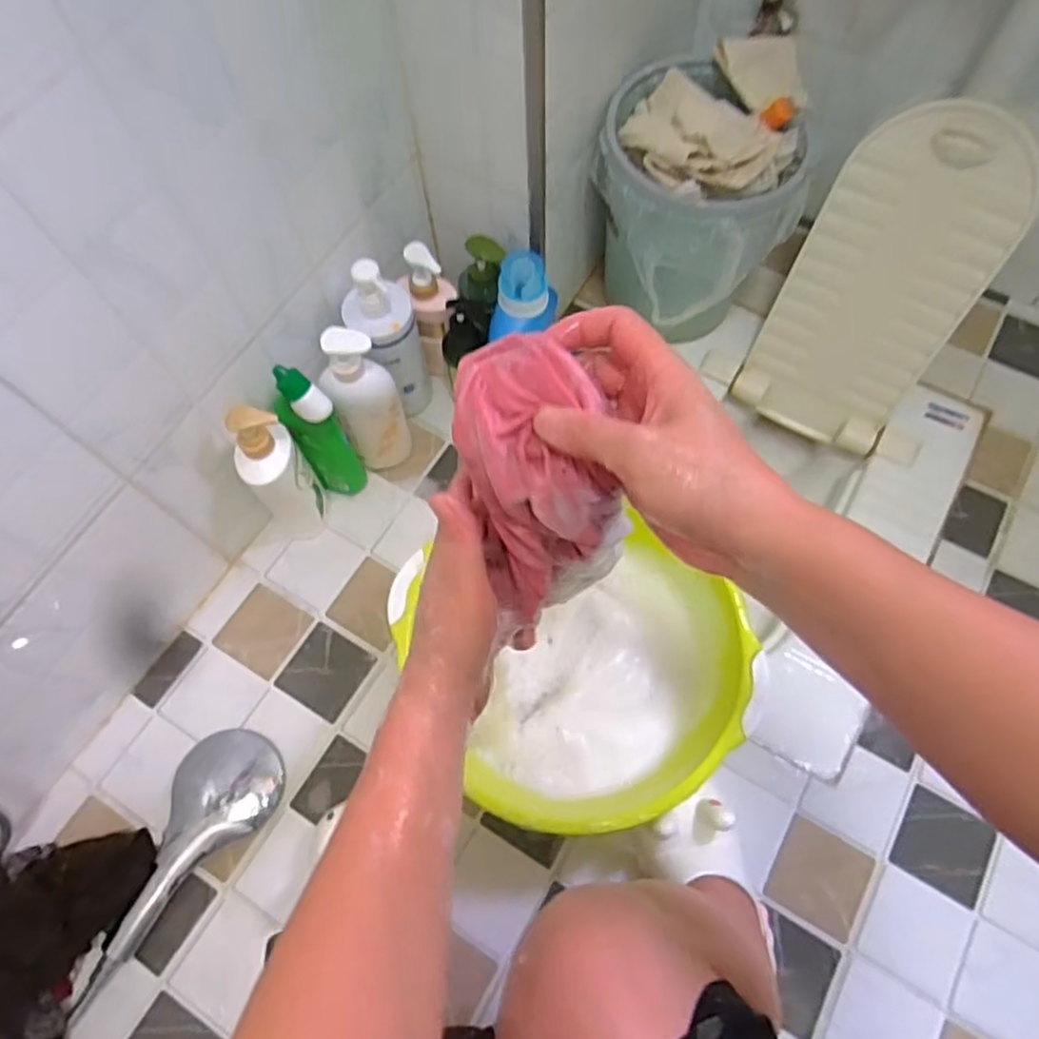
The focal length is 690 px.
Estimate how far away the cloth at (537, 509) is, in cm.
39.1
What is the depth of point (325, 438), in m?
0.81
